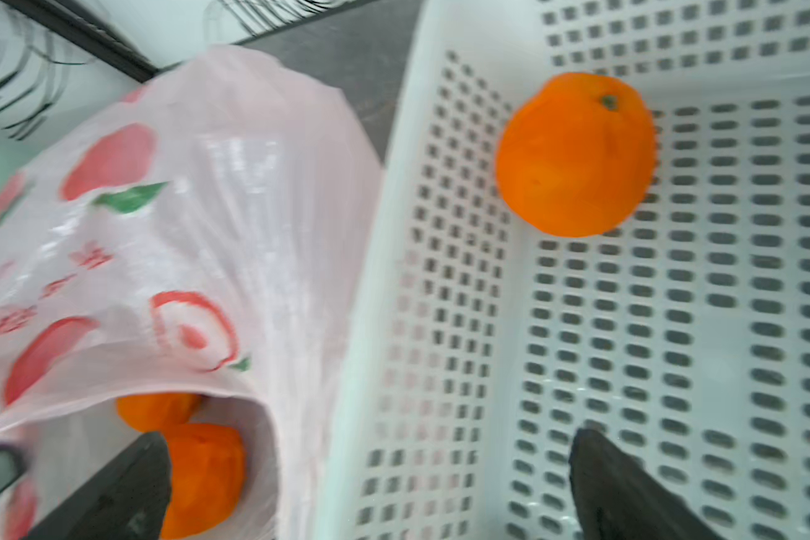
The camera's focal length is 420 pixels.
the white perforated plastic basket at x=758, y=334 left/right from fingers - right 173 mm
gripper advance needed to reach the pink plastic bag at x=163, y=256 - 122 mm
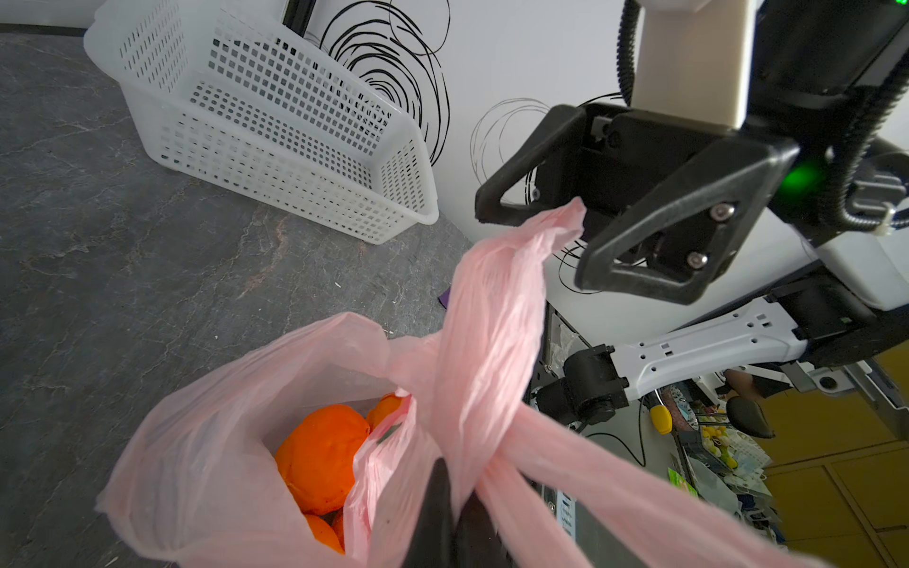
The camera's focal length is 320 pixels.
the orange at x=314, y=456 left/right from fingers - left 103 mm
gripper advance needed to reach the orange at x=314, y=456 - 97 mm
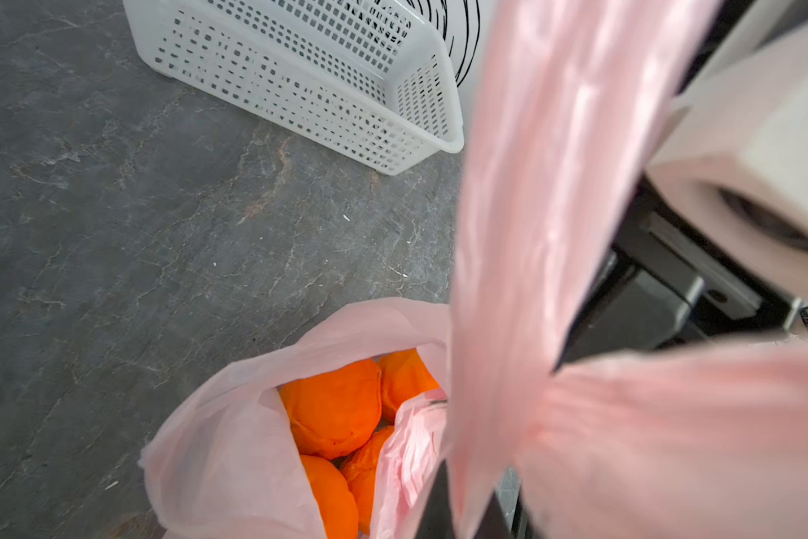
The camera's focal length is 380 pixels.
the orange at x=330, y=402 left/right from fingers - left 89 mm
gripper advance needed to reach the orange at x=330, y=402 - 127 mm
